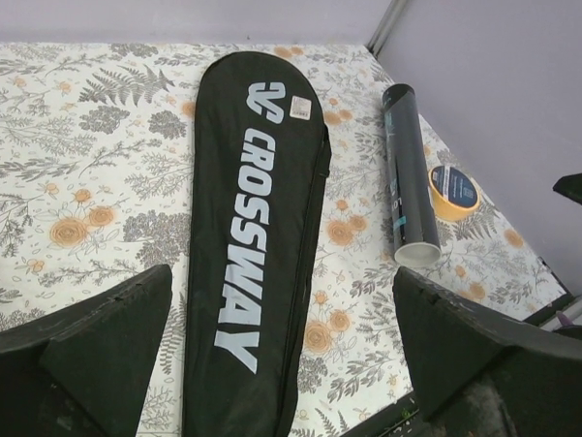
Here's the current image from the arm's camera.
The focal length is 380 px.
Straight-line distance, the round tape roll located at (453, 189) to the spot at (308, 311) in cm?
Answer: Somewhere around 36 centimetres.
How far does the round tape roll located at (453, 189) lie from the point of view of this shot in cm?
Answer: 67 centimetres or so.
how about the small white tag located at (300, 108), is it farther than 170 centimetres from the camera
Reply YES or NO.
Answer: NO.
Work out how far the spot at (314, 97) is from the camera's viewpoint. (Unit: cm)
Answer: It's 70 centimetres away.
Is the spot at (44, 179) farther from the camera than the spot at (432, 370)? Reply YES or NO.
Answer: YES.
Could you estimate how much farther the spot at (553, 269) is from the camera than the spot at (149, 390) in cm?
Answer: 36 centimetres farther.
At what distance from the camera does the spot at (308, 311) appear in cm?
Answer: Maybe 49 centimetres.
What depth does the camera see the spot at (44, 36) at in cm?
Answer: About 61 centimetres from the camera.
